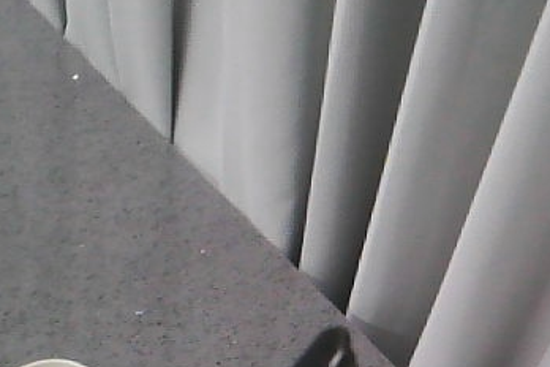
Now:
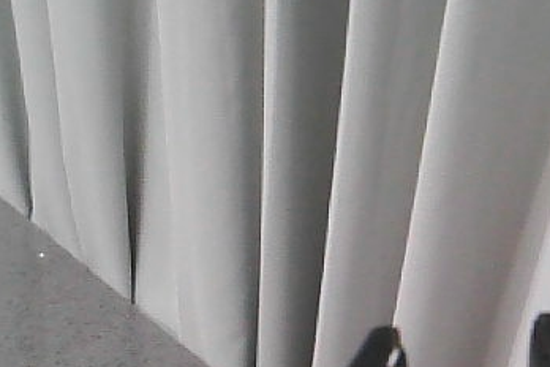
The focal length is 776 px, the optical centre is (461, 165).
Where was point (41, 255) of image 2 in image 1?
[75, 77]
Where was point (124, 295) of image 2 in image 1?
[162, 132]
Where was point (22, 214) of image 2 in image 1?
[55, 28]
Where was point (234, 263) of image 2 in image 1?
[289, 119]
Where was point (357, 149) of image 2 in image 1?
[455, 12]
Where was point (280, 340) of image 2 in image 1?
[333, 210]
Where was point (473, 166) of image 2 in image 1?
out of view
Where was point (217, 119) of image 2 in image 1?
out of view
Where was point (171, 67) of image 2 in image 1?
out of view
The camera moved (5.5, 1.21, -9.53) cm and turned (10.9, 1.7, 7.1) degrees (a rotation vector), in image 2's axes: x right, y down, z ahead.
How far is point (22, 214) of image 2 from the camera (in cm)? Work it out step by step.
In image 1: (55, 28)
Lens distortion: too large to triangulate
Depth by eye ≈ 98.4 cm
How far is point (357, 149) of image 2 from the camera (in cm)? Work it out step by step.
In image 1: (455, 12)
Lens distortion: small
With the camera's turn undone = (455, 12) rotated by (-10.9, -1.7, -7.1) degrees = (423, 164)
Disparity in x = 423 - 357 = 66 px
Pixels from centre = 423 - 461 = -38 px
Depth = (focal length · move right - pixels from centre · move ahead) / disparity = (776 · 5.5 - (-38) · (-9.53)) / 66 = (4268 - 362.14) / 66 = 3905.86 / 66 = 59.2 cm
